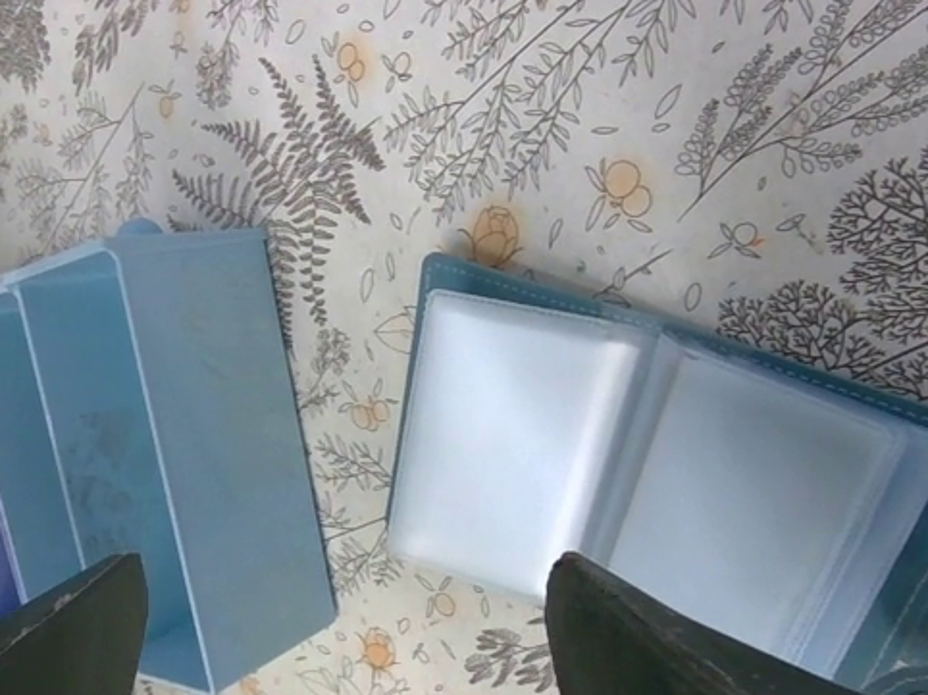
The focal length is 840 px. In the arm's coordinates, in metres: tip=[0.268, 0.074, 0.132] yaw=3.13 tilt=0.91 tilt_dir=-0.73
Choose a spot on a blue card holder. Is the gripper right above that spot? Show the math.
Blue card holder: pixel (925, 643)
Spot straight below the gripper: (642, 430)
Offset right in the image: about 0.072 m
Offset up in the image: about -0.042 m
Image right, in the arm's axes = (cos(yaw), sin(yaw)) = (cos(3.13), sin(3.13)) = (-1.000, 0.012)
Image up, in the arm's axes = (-sin(yaw), cos(yaw)) = (-0.012, -1.000)
Move = offset right * image right + offset up * image up = 0.072 * (-1.000, 0.012) + (-0.042) * (-0.012, -1.000) = (-0.071, 0.043) m
Goal = tip + move = (0.268, 0.074) + (-0.071, 0.043) = (0.197, 0.117) m
Distance to move = sqrt((-0.071)^2 + 0.043^2) = 0.083 m
Lined up (within 0.02 m)? 0.083 >= 0.02, so no
